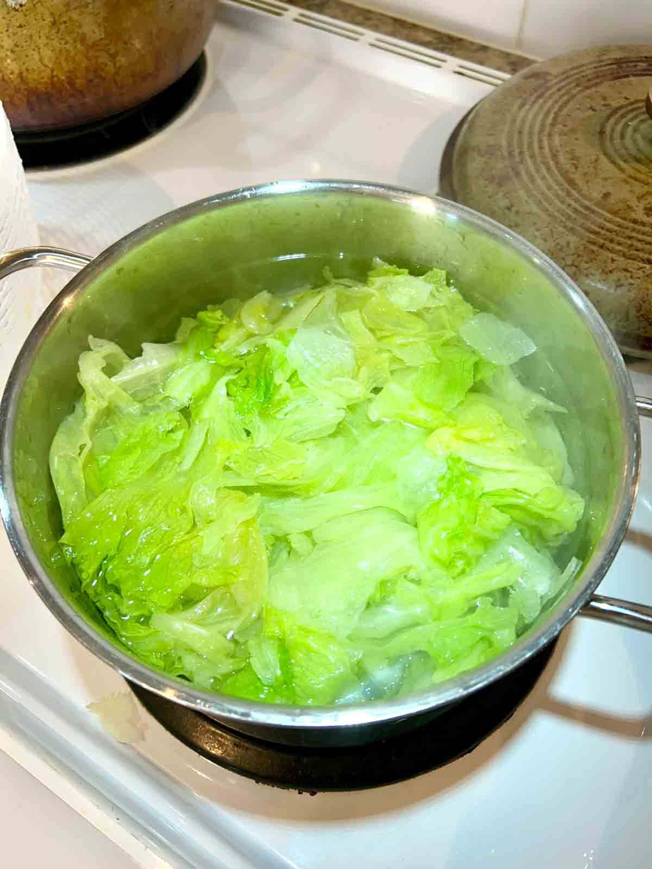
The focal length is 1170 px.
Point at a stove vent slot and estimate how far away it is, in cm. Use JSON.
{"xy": [408, 51], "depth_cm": 73.2}
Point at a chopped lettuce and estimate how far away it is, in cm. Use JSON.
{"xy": [319, 490], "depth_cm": 51.6}
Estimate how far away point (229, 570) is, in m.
0.48
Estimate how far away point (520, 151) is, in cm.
60.4
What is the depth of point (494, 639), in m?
0.47
